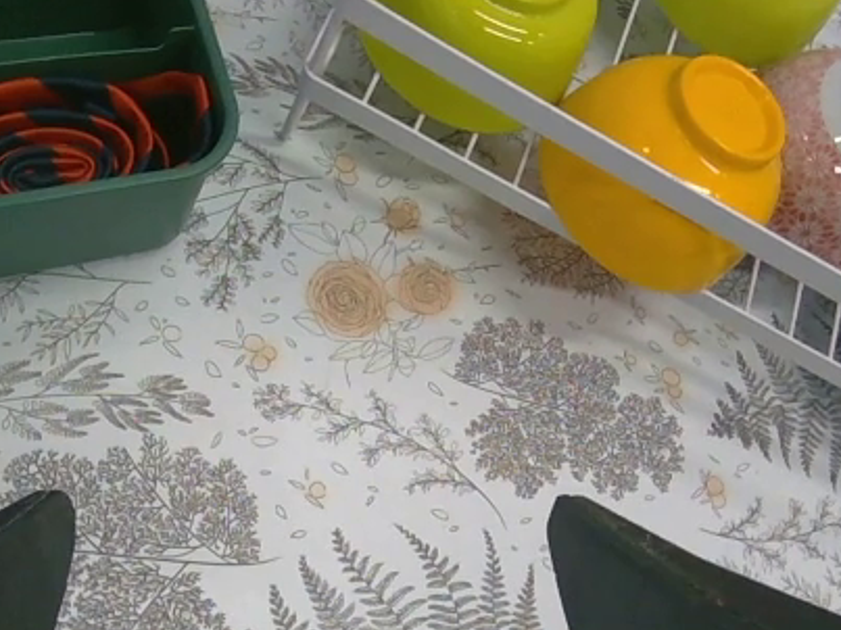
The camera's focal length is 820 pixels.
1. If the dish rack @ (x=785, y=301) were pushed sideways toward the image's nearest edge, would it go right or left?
right
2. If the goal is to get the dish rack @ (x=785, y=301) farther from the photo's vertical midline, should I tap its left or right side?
left
